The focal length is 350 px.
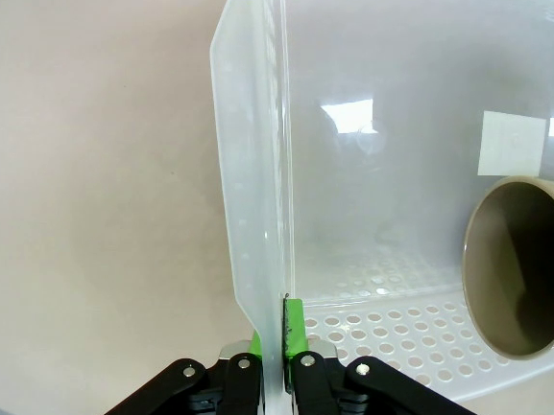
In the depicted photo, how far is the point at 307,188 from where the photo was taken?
180 millimetres

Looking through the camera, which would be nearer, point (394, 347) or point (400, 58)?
point (400, 58)

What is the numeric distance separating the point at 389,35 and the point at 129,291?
21.4 centimetres

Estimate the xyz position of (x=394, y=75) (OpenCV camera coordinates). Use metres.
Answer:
(0.058, -0.065, 0.156)

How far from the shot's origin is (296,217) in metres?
0.19

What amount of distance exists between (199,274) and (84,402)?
21.4cm

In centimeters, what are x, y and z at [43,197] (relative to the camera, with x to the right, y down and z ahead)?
(-14.8, -0.7, 18.6)

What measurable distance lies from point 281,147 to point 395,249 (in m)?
0.09

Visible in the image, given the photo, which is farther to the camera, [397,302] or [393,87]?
[397,302]

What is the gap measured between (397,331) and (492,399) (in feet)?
0.59

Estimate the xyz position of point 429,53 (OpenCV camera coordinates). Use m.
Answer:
(0.077, -0.078, 0.152)

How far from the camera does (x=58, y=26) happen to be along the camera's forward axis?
0.15 metres

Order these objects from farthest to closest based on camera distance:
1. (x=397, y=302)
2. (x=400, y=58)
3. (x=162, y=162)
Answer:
(x=397, y=302) > (x=162, y=162) > (x=400, y=58)

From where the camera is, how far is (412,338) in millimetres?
182

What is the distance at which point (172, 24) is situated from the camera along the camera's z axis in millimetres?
150

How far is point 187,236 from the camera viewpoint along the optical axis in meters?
0.19

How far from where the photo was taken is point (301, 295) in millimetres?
208

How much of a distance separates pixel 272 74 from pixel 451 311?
175 millimetres

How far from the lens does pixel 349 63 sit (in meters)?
0.15

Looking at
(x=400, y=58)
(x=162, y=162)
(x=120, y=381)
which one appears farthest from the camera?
(x=120, y=381)

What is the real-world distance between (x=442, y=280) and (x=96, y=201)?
0.22 meters

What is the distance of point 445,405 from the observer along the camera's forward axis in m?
0.07

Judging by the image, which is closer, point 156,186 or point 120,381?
point 156,186
